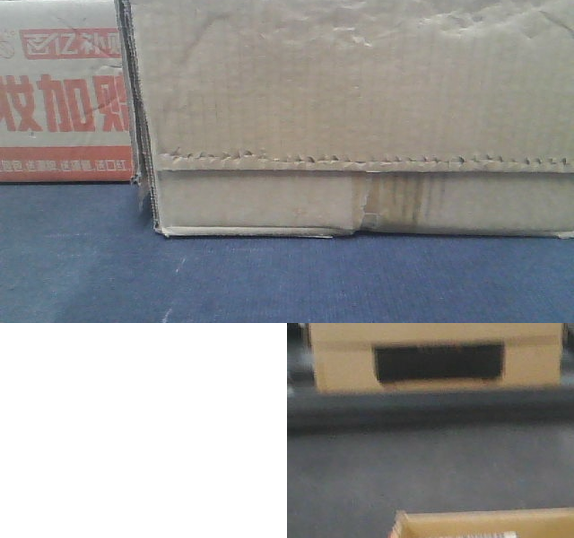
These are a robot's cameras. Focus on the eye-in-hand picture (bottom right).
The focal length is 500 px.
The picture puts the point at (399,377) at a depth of 911 mm.
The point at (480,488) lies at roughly 761 mm from the camera.
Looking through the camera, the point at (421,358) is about 894 mm away.
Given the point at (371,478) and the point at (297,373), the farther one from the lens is the point at (297,373).
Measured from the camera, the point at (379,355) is 893 mm away.
